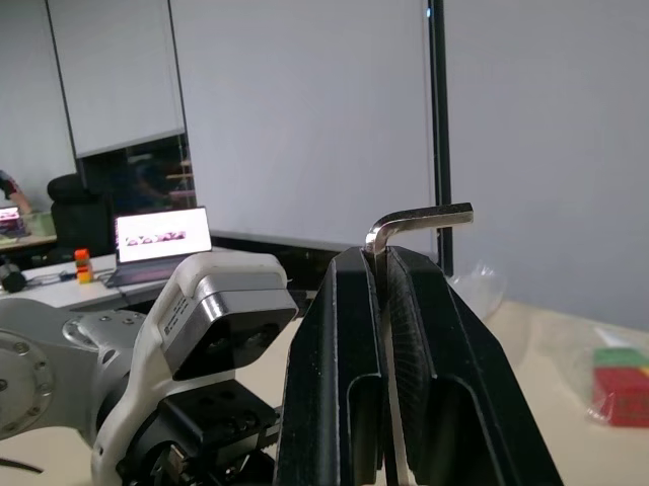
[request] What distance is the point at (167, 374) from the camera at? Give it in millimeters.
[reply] 144 mm
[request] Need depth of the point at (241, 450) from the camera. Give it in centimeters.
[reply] 14.4 cm
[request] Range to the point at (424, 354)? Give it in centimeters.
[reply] 6.1 cm
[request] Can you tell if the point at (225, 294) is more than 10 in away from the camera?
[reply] no
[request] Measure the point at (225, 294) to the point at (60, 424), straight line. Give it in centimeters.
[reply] 12.4 cm
